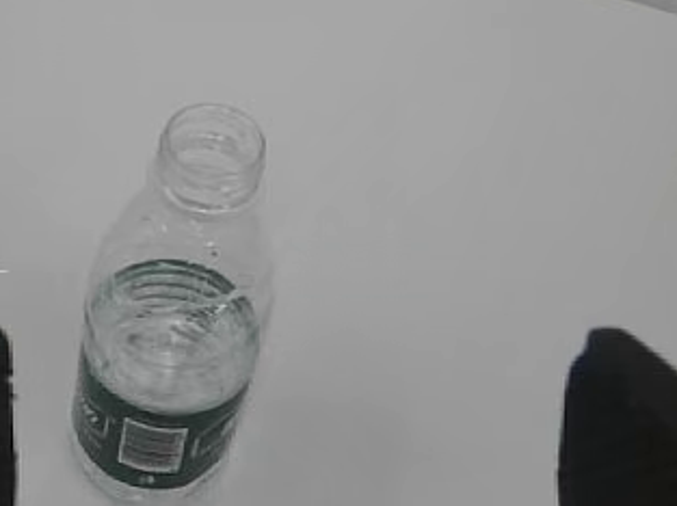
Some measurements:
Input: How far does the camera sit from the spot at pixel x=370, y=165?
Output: I'd estimate 538mm.
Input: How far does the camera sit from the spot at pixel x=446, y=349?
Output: I'd estimate 477mm.
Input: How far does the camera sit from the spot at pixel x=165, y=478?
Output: I'd estimate 372mm.
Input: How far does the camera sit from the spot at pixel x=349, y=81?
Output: I'd estimate 574mm.
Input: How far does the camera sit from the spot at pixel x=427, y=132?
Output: I'd estimate 562mm.
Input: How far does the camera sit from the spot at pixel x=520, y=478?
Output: I'd estimate 446mm.
